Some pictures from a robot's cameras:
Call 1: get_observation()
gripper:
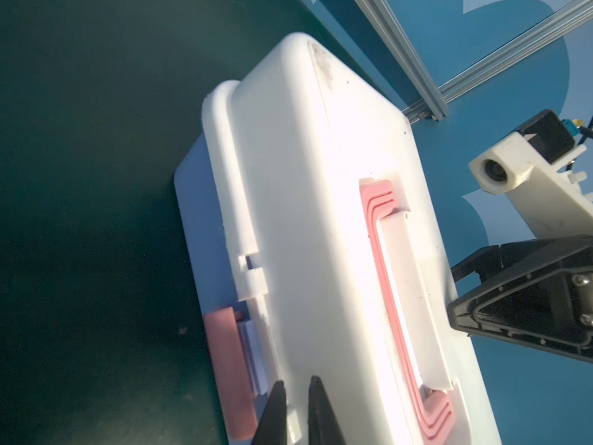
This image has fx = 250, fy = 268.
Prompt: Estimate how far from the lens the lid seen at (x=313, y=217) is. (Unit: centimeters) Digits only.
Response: 9.5

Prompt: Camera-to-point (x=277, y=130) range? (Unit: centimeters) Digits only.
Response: 10.4

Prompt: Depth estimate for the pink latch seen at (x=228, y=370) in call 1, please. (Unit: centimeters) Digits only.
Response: 12.1

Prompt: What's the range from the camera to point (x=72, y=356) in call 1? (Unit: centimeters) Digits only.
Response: 11.8

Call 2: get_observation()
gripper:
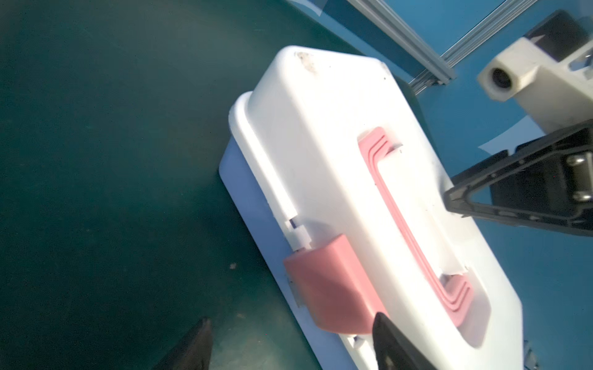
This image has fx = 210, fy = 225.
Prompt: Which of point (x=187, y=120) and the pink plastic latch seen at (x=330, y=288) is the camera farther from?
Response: point (x=187, y=120)

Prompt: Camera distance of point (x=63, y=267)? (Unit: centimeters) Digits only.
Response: 12.4

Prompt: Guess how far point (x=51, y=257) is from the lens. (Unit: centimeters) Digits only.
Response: 12.3

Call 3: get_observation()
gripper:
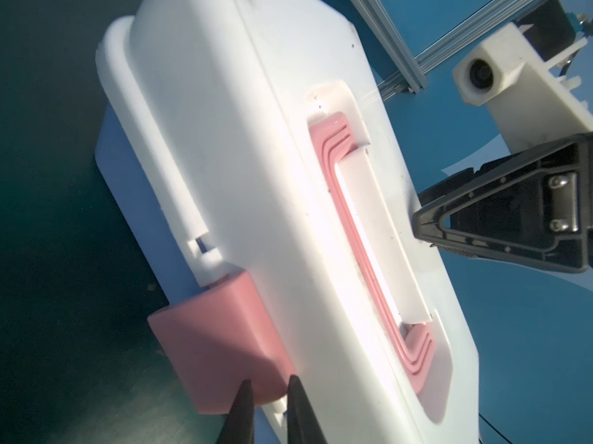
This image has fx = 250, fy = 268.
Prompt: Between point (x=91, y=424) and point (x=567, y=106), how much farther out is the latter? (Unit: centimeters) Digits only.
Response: 4.6

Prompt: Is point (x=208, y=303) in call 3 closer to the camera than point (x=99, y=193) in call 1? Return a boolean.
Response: true

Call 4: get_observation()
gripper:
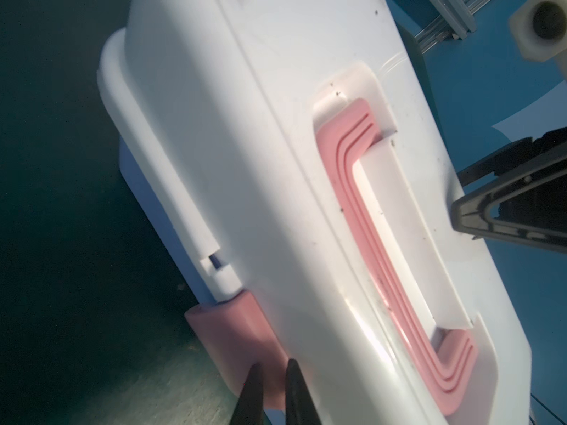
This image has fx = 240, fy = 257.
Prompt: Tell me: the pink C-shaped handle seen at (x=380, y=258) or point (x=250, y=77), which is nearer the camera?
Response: point (x=250, y=77)

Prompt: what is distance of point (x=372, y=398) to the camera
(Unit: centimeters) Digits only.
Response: 7.6

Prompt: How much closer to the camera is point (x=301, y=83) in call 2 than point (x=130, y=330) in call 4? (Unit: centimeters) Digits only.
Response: 2.0

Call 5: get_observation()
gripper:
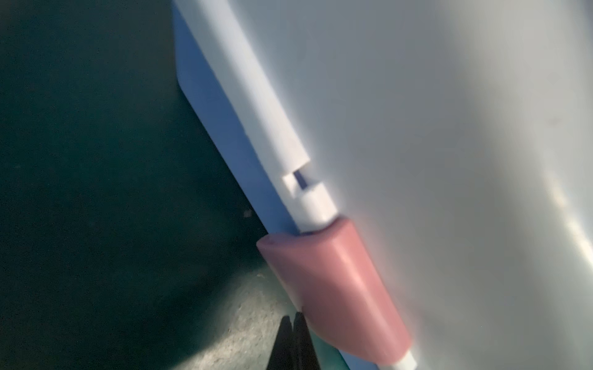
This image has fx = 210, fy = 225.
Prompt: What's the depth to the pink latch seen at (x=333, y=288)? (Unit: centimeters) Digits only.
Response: 7.0

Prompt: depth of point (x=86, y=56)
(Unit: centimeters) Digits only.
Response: 10.0

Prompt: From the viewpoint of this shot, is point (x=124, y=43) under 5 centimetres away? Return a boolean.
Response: false

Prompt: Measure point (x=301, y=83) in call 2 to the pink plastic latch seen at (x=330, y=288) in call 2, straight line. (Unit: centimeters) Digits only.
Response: 10.3

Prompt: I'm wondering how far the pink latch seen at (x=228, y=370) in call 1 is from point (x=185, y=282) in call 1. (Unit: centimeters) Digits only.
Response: 6.7

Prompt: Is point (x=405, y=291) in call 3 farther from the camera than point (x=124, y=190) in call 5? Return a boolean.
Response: true

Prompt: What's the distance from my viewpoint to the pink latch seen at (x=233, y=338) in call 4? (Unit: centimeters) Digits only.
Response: 9.4

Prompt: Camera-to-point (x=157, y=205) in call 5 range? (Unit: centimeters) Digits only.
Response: 10.9

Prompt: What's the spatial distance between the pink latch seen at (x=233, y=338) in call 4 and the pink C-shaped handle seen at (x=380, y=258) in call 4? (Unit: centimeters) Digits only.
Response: 6.7

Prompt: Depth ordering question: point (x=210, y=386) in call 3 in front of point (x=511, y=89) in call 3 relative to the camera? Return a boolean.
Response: true

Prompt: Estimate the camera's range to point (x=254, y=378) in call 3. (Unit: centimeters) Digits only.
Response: 8.7

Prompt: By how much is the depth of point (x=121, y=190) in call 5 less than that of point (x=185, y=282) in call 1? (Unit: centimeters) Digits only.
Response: 6.2

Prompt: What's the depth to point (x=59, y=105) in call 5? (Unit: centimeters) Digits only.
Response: 9.4

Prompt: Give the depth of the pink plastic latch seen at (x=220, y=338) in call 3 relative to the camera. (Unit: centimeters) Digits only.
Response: 8.7

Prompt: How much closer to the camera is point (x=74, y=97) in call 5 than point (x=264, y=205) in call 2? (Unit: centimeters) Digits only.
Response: 6.3

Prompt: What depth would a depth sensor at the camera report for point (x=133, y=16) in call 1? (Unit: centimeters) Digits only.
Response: 19.2

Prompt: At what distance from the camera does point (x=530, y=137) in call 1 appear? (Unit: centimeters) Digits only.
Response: 16.0

